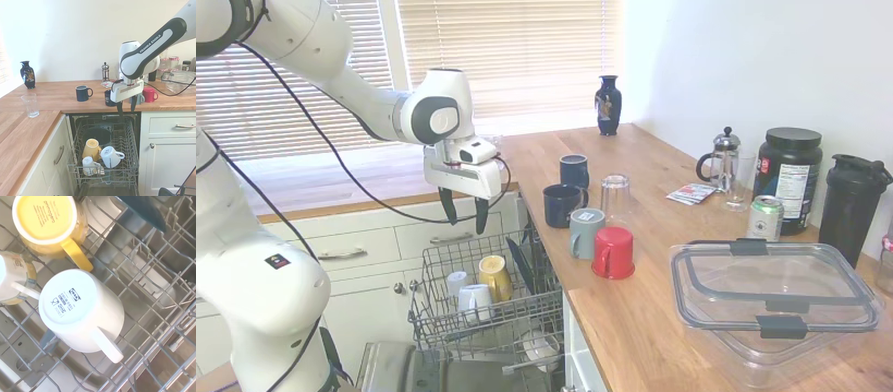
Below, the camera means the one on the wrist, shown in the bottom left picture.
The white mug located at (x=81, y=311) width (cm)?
11.9 cm.
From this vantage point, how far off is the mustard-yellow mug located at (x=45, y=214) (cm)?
40.2 cm.
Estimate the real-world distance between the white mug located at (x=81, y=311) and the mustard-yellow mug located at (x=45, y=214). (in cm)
13.5 cm.
